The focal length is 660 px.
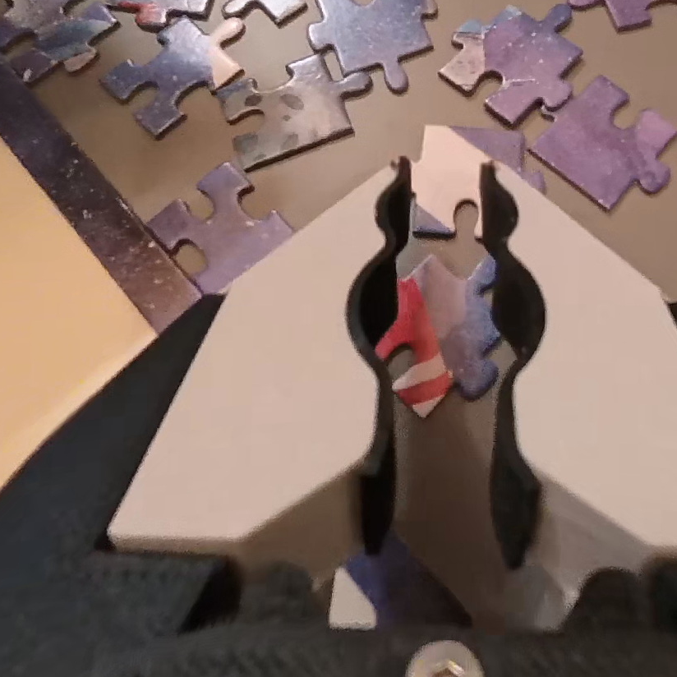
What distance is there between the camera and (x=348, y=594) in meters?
0.154

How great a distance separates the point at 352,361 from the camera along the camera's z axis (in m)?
0.086

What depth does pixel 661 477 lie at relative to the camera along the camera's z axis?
0.068m

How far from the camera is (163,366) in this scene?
8.9 cm

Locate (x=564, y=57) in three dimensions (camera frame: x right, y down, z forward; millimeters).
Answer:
(63, -78, 167)

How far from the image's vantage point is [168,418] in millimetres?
83

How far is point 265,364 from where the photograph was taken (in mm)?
88

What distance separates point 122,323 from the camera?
17.7 cm

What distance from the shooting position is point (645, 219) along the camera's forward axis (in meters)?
0.157

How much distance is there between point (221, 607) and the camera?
0.229 feet
